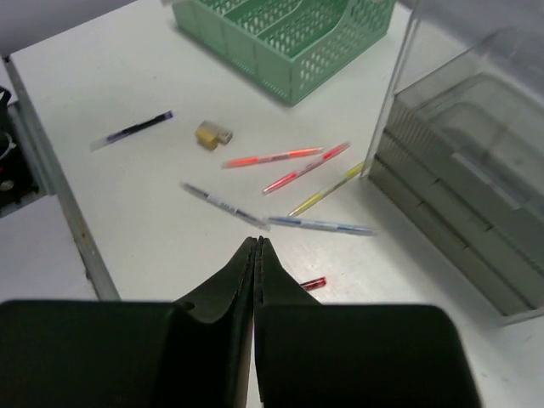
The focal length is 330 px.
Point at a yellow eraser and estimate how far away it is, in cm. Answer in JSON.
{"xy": [206, 138], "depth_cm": 50.9}
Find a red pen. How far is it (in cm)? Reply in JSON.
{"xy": [338, 149], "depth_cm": 50.3}
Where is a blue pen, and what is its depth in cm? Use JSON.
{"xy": [287, 221], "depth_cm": 45.2}
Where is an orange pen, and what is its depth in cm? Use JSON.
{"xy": [312, 150], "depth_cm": 50.4}
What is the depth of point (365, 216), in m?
0.453
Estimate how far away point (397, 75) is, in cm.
31.9
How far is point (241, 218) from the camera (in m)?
0.462
